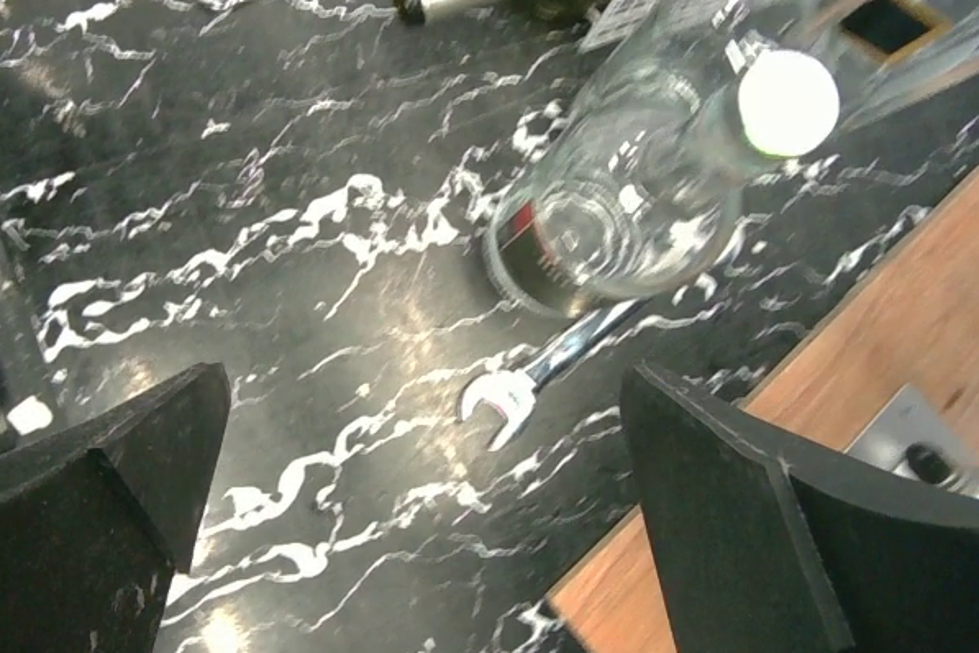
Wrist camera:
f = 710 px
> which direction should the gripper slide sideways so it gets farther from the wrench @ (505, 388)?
left
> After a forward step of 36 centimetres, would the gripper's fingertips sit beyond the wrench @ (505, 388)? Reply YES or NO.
YES
